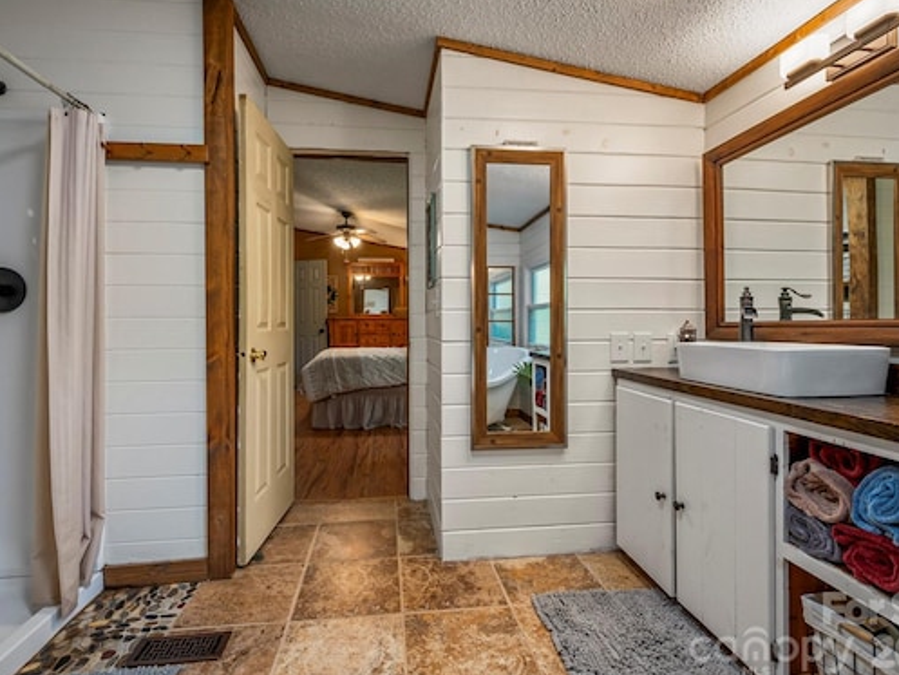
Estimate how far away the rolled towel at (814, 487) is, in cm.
114.1
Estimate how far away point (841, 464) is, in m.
1.107
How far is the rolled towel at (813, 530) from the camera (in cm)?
115.1
